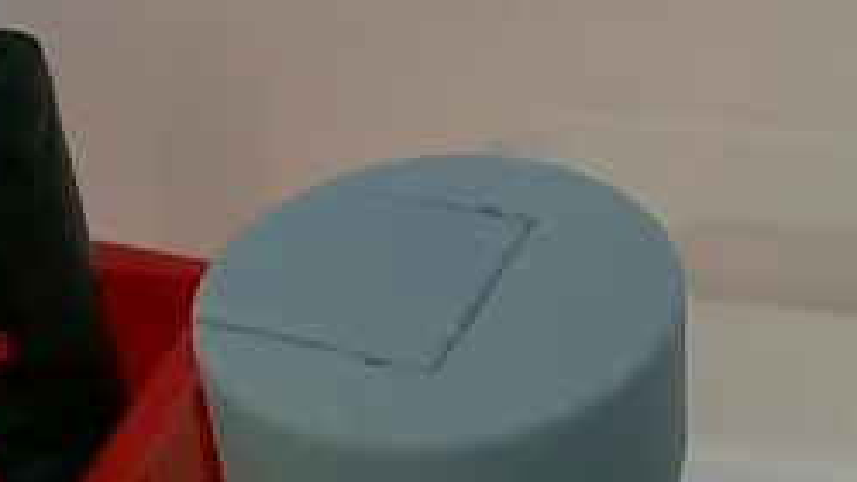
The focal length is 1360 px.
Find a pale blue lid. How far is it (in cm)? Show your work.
Location: (435, 339)
Edges: (209, 391), (683, 380)
Size in the image = √((683 - 209)² + (391 - 380)²) = 474 px
Real size ≈ 4.3 cm
Distance from the camera = focal length × real size / size in the image = 1360 × 4.3 / 474 = 12.3 cm
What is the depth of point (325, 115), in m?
0.501
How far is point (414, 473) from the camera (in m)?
0.112
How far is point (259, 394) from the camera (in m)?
0.118
